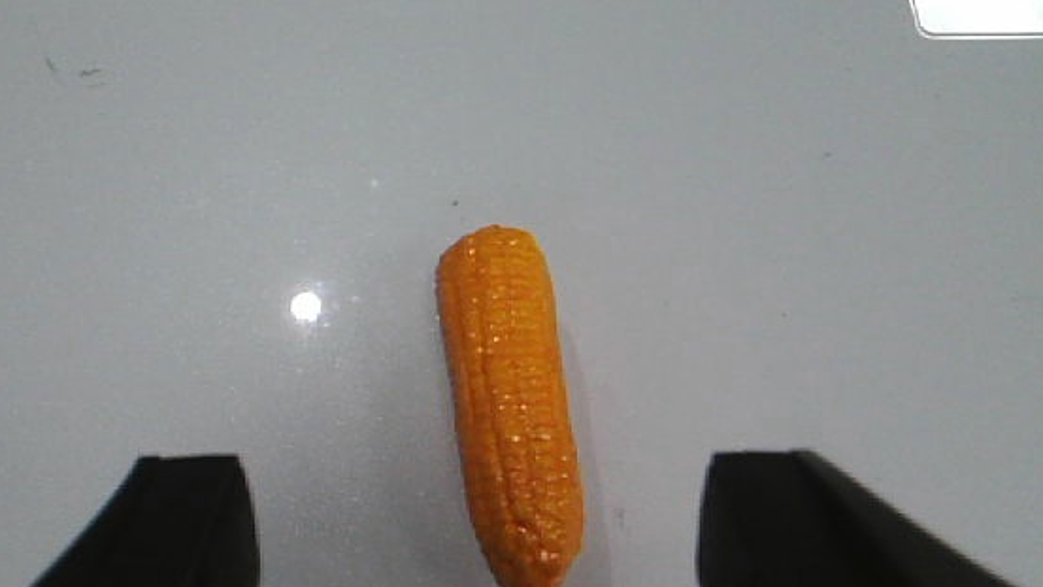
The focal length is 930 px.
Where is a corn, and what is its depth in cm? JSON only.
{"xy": [491, 278], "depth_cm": 33.1}
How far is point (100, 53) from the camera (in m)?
0.467
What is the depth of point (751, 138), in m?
0.410
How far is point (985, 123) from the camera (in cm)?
40.6
